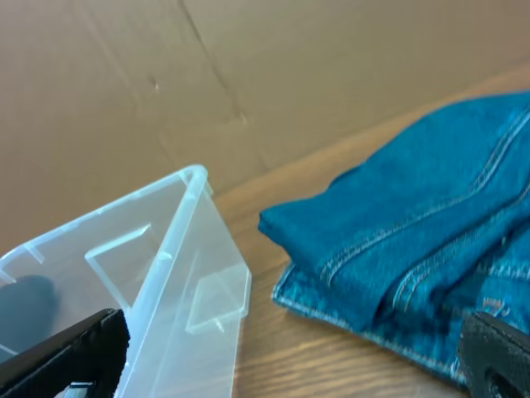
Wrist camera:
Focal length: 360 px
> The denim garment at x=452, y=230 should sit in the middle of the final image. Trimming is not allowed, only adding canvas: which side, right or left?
right
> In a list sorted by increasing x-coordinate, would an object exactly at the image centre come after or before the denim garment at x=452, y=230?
before
